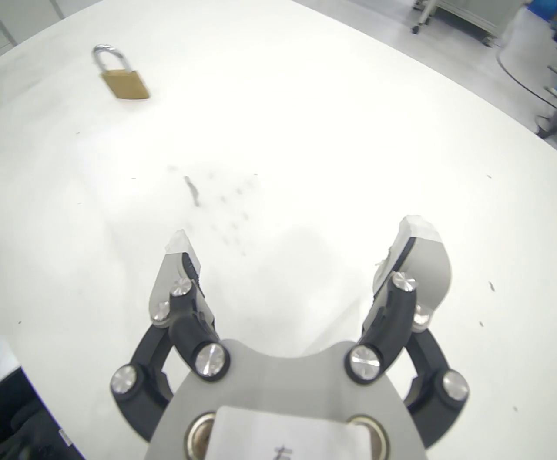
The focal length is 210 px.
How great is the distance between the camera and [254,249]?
0.591ft

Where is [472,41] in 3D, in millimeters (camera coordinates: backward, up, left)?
(-1753, 1695, -1895)

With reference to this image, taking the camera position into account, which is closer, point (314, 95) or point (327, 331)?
point (327, 331)

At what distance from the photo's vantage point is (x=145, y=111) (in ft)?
0.796

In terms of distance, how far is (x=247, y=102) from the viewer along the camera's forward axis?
9.98 inches

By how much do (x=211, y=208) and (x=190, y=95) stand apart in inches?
6.44

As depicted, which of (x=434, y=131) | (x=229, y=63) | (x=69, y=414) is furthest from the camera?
(x=229, y=63)

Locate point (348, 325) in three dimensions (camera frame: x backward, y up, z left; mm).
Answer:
(-159, -83, -57)

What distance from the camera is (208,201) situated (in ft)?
0.647

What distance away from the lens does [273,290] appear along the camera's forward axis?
0.550 feet

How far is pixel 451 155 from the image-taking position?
0.234m

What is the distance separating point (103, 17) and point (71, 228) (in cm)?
42.3

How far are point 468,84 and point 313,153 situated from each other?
2.056m

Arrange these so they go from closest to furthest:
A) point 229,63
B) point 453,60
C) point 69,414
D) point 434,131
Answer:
point 69,414 < point 434,131 < point 229,63 < point 453,60

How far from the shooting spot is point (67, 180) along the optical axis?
0.665ft

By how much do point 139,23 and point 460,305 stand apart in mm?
585

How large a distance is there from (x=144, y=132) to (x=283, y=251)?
205mm

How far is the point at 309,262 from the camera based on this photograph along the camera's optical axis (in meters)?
0.178

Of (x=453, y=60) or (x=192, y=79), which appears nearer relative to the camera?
(x=192, y=79)

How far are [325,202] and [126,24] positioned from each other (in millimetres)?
455

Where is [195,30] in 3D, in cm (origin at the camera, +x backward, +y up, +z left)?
(-31.8, 30.2, 12.8)

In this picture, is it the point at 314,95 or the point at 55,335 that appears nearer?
the point at 55,335

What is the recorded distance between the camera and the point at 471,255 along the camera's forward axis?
18.6cm
